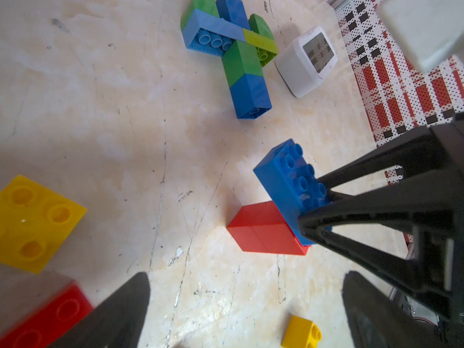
Wrist camera view: which way, up or down, to aim the gripper at the yellow square brick at (18, 231)? Use a full sentence.
In the gripper's camera frame, the direction toward the yellow square brick at (18, 231) is up.
Along the approach axis only, how far from the fingertips to the yellow square brick at (18, 231)? Use a full sentence.
The axial distance from the jaws to the yellow square brick at (18, 231) is 0.6 centimetres.
Relative to my gripper, is the yellow square brick at (18, 231) on the left or the right? Use a full sentence.
Relative to the gripper, the yellow square brick at (18, 231) is on the left.
